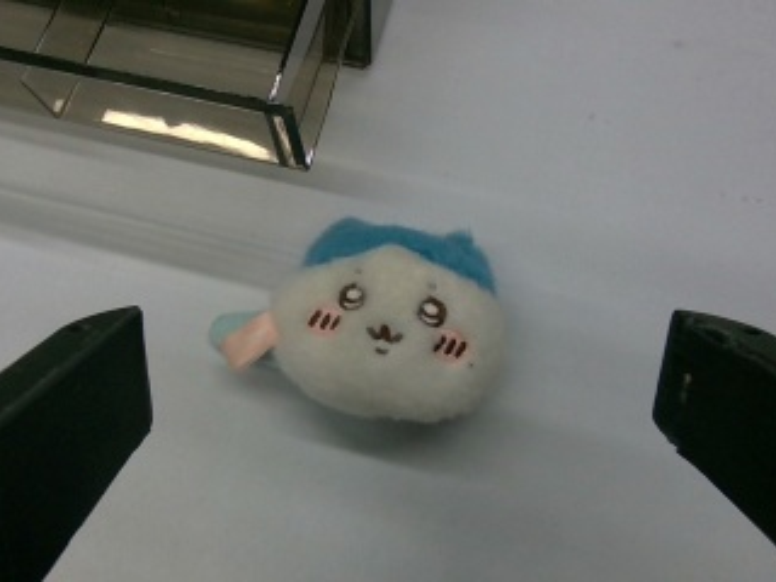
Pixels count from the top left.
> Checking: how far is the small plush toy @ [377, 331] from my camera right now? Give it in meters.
0.130
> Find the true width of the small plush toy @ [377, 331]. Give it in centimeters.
6.1
